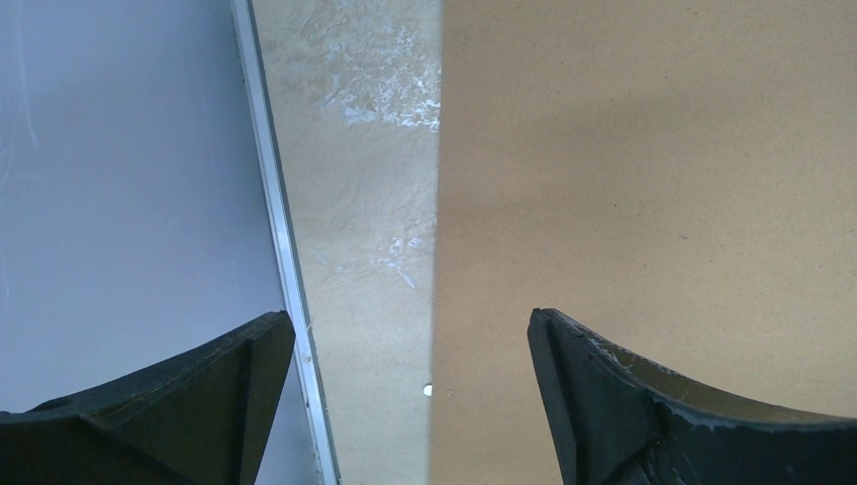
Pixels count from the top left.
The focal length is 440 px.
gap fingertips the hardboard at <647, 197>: 7.3 in.
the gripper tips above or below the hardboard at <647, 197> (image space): Below.
